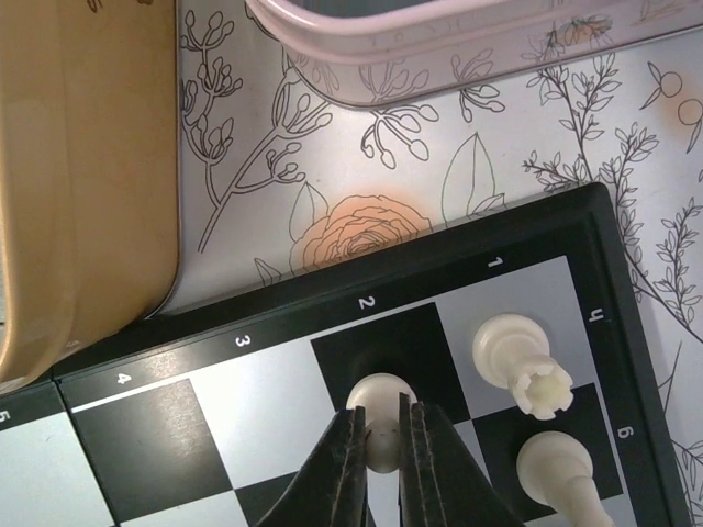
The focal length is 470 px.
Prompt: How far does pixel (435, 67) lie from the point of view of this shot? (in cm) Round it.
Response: 9 cm

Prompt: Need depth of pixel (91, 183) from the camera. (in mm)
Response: 91 mm

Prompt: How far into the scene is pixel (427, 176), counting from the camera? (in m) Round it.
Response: 0.12 m

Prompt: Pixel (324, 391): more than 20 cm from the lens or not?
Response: no

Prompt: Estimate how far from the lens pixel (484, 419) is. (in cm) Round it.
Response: 11 cm

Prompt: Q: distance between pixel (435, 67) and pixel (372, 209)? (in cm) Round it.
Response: 4 cm

